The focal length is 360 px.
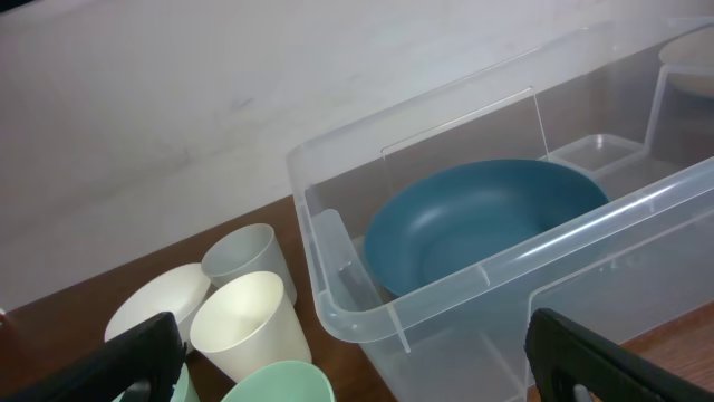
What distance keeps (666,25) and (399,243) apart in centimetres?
32.3

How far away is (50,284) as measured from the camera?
0.618m

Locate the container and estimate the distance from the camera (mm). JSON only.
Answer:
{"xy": [368, 324], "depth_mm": 148}

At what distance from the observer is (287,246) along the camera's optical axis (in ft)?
1.620

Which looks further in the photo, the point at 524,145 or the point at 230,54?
the point at 230,54

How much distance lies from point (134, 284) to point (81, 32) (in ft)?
1.191

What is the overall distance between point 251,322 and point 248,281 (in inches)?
1.30

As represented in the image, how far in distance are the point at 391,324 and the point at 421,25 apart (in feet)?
1.766

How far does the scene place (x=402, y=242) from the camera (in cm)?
36.4

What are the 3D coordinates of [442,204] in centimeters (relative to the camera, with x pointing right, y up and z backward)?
(8.9, -0.3, -38.7)

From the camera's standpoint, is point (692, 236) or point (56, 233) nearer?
point (692, 236)

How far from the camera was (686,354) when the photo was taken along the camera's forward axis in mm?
222

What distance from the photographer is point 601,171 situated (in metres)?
0.393

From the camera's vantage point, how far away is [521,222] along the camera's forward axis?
35.4cm

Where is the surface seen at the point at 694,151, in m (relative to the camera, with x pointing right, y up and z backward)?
(0.319, 0.048, -0.340)

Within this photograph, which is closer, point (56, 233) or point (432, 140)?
point (432, 140)

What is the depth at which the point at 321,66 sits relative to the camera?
1.843ft

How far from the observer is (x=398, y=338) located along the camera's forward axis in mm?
165
